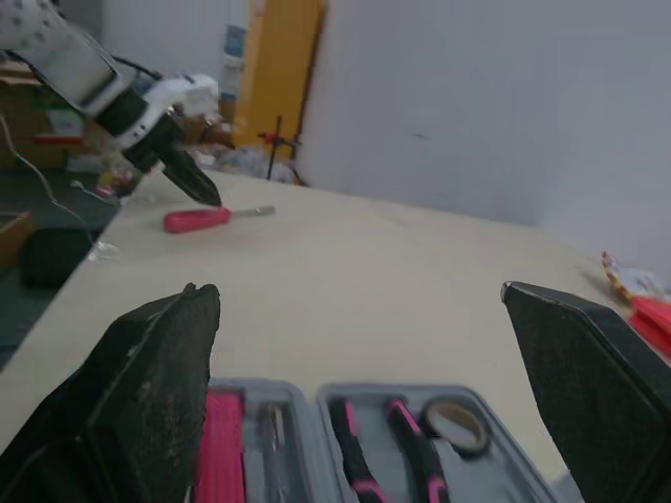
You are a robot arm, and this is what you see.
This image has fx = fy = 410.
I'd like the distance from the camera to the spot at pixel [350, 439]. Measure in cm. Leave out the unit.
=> 22.7
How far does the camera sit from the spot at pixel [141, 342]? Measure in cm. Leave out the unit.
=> 6.5
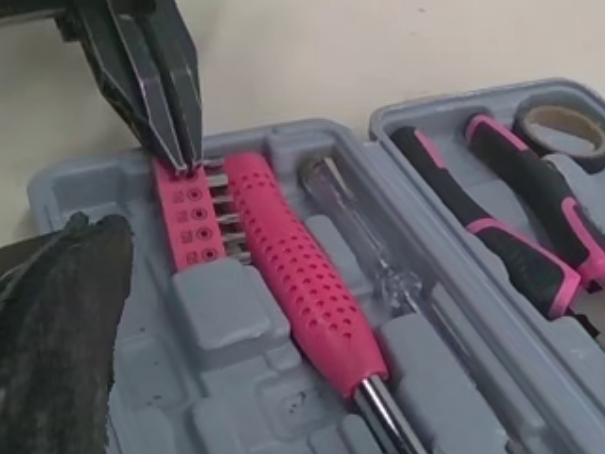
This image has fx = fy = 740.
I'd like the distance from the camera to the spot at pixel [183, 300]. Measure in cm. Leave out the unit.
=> 22.0
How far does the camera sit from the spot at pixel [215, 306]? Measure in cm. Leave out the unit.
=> 21.8
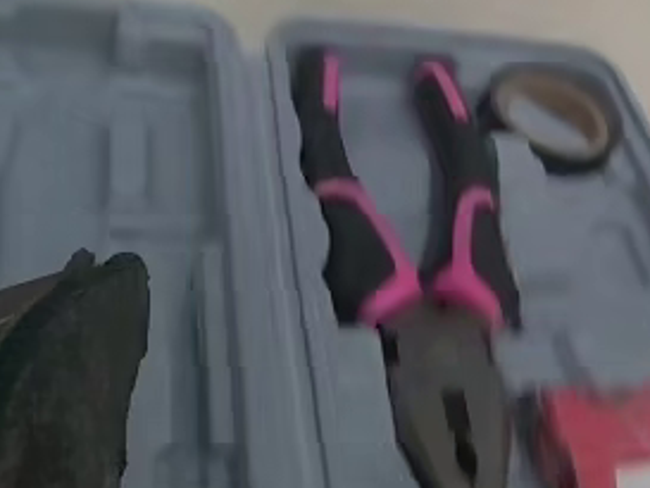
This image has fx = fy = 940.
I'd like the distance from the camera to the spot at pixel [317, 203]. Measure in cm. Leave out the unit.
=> 24.5
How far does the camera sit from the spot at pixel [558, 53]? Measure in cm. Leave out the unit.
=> 30.8
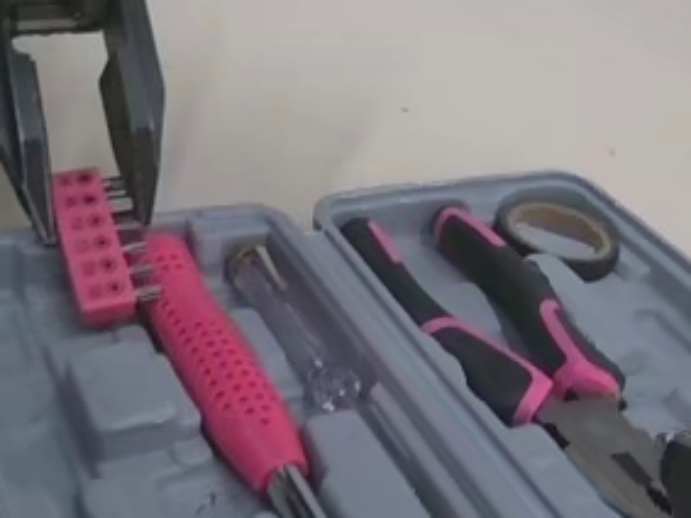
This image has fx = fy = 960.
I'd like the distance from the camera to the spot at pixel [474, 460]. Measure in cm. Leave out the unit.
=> 23.8
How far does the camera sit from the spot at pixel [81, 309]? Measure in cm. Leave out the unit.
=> 25.8
